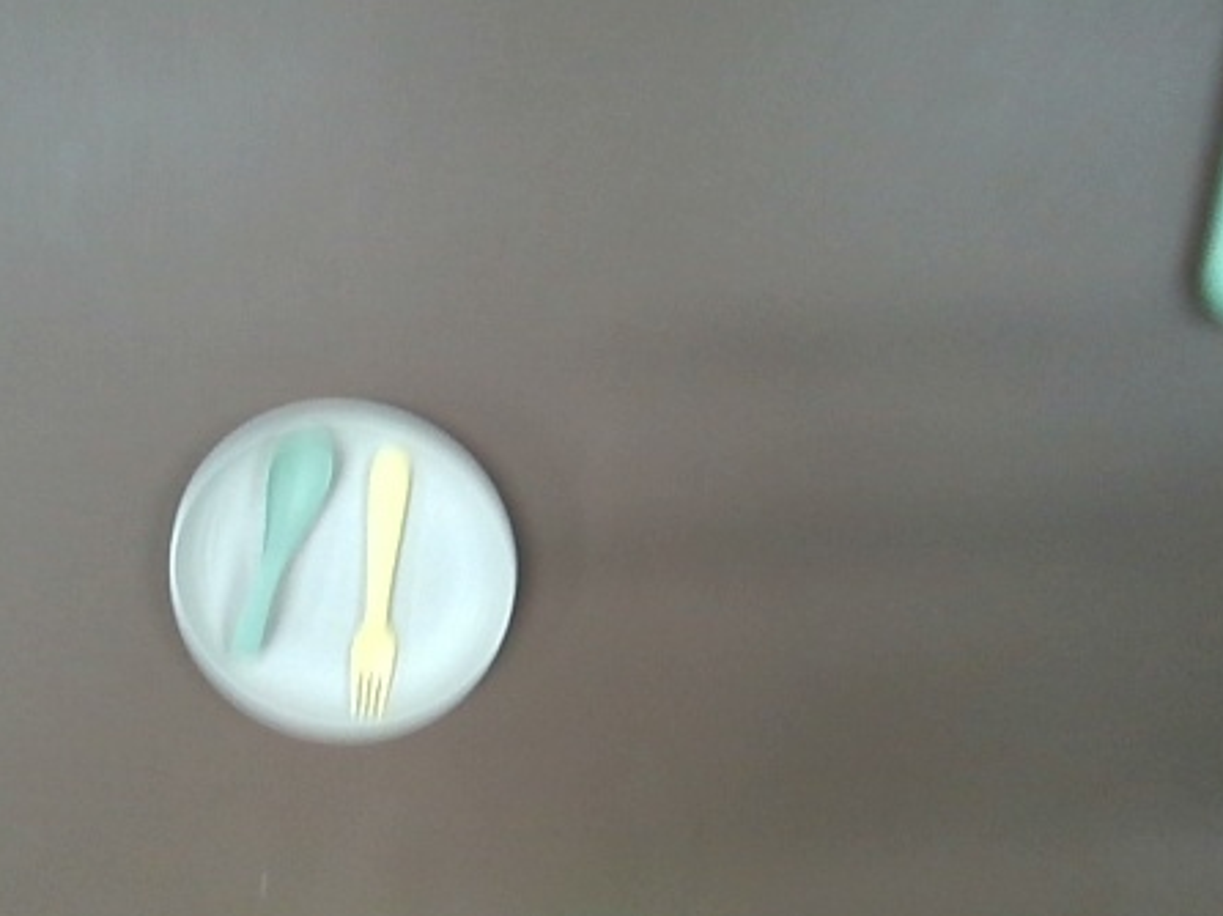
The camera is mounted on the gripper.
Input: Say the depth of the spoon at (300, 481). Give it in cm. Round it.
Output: I'd estimate 60 cm.
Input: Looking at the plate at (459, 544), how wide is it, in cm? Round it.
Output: About 20 cm, judging by the image.
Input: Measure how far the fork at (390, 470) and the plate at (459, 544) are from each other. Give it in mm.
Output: That's roughly 60 mm.
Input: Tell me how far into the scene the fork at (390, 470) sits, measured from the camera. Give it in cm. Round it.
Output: 61 cm.
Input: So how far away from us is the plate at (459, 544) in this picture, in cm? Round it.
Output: It's about 63 cm away.
